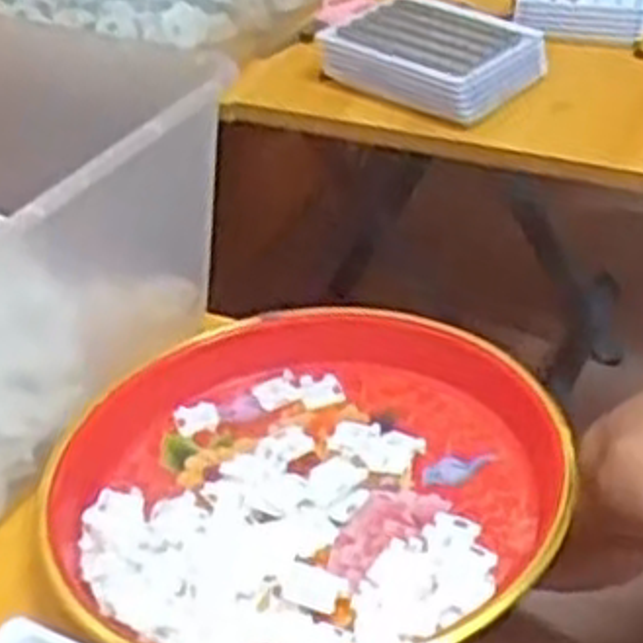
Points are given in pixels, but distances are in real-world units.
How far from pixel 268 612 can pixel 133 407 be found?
151mm

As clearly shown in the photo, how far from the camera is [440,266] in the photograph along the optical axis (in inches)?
53.62

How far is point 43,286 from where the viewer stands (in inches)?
26.19

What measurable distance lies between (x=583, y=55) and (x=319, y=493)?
0.459 m

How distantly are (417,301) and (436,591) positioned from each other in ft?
2.918

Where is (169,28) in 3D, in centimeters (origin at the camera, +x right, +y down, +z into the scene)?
(-11.1, -21.3, 92.1)

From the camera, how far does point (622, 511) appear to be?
2.453 ft

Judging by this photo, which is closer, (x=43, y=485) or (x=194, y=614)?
(x=194, y=614)

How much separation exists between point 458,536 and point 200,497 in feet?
0.375

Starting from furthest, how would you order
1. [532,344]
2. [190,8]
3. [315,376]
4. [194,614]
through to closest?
[532,344]
[190,8]
[315,376]
[194,614]

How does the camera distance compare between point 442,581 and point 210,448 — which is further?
point 210,448

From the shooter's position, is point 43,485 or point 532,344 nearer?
point 43,485

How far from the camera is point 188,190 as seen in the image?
0.636 meters

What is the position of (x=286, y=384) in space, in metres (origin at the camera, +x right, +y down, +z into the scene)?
(-0.017, 0.030, 0.628)

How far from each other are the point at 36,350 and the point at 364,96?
1.062 feet

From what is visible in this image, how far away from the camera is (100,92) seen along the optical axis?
0.673 m

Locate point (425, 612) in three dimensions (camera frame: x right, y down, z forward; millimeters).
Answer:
(41, 114, 504)

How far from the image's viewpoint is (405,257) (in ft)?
4.432

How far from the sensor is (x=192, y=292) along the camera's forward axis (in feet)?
2.202

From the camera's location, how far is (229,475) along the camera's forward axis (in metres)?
0.574

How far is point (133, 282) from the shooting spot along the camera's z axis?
0.673 meters

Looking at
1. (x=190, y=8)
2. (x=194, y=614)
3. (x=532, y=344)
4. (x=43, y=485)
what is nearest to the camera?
(x=194, y=614)

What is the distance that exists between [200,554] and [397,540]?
0.082 meters
